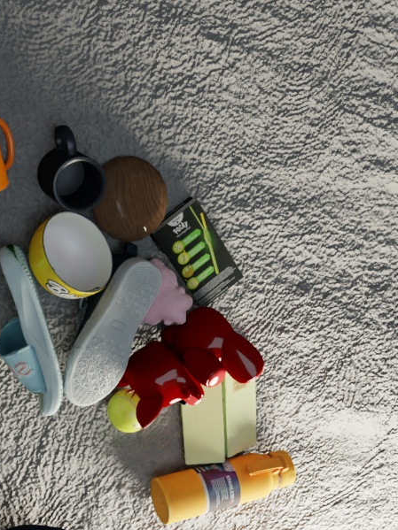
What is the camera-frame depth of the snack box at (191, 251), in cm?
118.2
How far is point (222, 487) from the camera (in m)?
1.274
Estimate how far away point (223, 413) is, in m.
1.262
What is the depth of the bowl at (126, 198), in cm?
110.2
